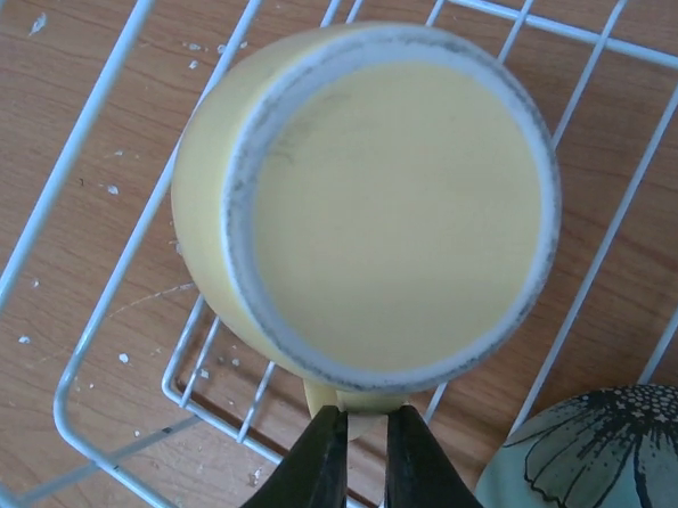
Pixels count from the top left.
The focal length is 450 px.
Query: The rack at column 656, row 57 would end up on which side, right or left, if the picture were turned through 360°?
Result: Right.
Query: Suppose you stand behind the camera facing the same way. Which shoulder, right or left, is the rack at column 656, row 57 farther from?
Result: Left.
